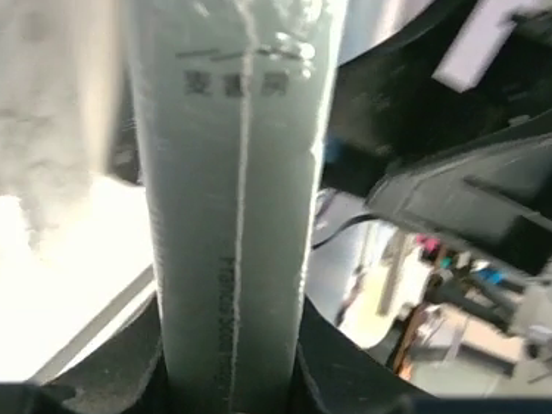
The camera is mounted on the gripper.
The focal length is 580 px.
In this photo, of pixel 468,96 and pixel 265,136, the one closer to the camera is pixel 265,136.
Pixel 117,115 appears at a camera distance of 277 mm.
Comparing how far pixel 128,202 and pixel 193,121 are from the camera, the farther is pixel 128,202.
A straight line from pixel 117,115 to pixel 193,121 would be 231 mm long.
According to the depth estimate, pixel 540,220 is 221 mm from the camera.
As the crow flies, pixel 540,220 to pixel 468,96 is 84 mm.
